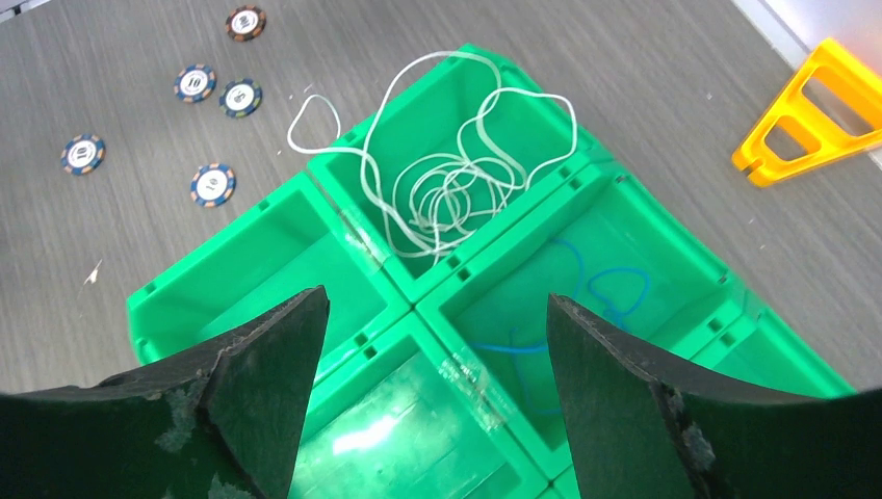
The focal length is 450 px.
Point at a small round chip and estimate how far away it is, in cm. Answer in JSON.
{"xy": [83, 150], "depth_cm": 41.3}
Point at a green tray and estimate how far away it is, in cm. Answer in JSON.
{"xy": [283, 252], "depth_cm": 34.4}
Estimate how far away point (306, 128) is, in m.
0.398
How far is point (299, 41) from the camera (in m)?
0.425
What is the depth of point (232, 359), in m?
0.087
